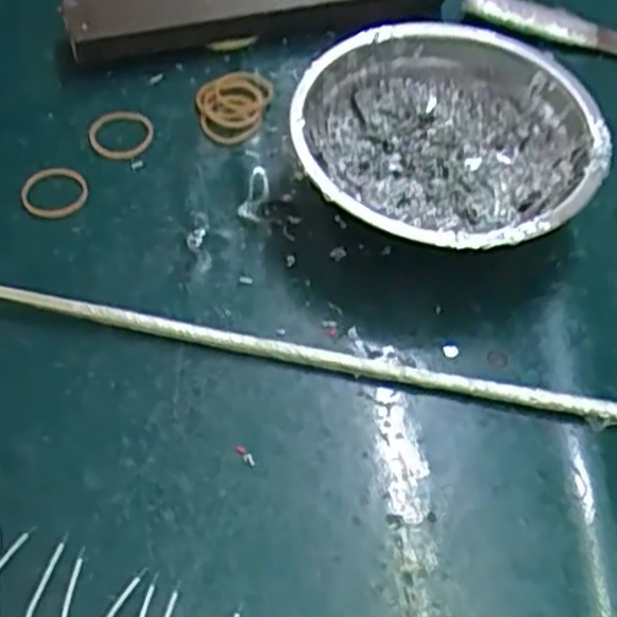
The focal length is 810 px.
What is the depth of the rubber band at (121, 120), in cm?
38.8
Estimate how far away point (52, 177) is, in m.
0.364
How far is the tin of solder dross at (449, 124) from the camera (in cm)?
35.2
